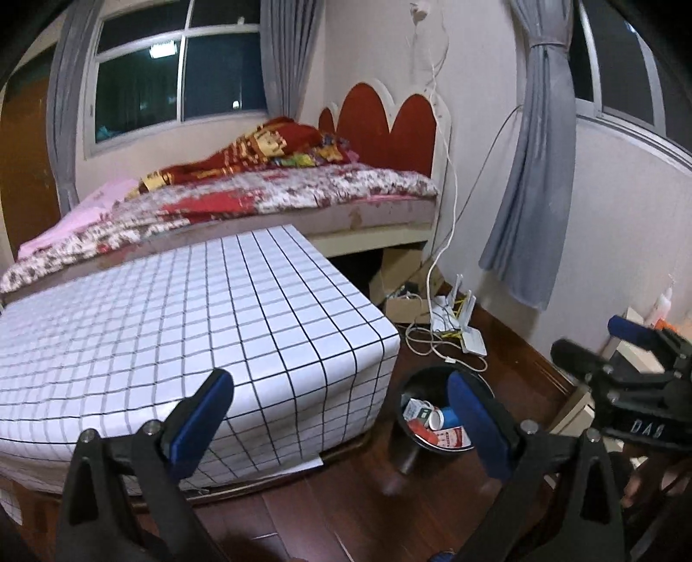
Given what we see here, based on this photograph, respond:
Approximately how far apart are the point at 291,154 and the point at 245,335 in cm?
140.2

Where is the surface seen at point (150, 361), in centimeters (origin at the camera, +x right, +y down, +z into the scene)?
(-27.6, 9.8, 30.8)

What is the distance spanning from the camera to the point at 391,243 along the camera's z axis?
1109mm

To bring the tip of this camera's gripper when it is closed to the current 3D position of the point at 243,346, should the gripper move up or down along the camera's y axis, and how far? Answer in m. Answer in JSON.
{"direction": "down", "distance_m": 0.038}

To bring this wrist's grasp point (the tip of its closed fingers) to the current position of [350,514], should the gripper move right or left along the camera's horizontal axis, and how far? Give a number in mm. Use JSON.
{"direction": "right", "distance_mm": 30}

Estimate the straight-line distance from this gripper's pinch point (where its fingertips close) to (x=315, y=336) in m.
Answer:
0.24

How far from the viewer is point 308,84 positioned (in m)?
1.74

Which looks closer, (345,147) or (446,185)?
(446,185)

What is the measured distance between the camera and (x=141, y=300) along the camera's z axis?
1.424 ft

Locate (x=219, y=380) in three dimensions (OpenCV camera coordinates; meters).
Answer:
(-0.049, 0.036, 0.098)

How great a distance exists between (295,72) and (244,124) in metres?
0.62

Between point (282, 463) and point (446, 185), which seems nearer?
point (282, 463)

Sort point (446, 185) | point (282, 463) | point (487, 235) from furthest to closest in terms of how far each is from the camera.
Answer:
point (446, 185) → point (487, 235) → point (282, 463)

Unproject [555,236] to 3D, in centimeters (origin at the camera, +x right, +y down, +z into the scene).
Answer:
(62.3, -16.7, 55.4)

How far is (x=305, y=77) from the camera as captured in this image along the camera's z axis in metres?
1.66

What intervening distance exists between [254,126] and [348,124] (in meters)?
0.85

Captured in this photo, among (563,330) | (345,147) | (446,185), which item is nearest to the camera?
(563,330)

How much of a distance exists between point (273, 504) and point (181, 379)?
437mm

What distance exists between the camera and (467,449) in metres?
0.39

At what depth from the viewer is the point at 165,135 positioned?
1.47m

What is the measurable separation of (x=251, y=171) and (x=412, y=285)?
1.09 m

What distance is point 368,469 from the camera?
1.878ft

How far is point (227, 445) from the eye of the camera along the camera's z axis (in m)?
0.31

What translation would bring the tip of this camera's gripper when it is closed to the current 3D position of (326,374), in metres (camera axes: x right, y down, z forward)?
(-0.015, 0.068, 0.200)

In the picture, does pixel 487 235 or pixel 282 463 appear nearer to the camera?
pixel 282 463

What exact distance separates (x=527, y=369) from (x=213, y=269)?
1.14m

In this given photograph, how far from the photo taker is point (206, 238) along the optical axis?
722 millimetres
